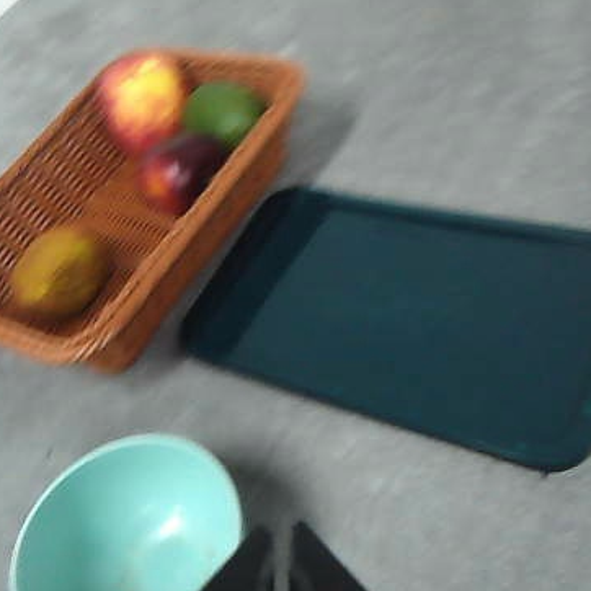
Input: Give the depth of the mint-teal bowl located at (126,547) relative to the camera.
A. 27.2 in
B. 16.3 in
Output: B
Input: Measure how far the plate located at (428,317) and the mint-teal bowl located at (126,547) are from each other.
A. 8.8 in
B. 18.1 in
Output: A
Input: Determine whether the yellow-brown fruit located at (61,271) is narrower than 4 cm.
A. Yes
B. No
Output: B
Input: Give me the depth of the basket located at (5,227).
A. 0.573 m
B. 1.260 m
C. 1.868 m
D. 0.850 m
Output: A
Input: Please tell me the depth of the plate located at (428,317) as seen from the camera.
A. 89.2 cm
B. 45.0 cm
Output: B
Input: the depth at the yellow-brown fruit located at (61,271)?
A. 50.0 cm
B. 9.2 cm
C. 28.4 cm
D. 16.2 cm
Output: A
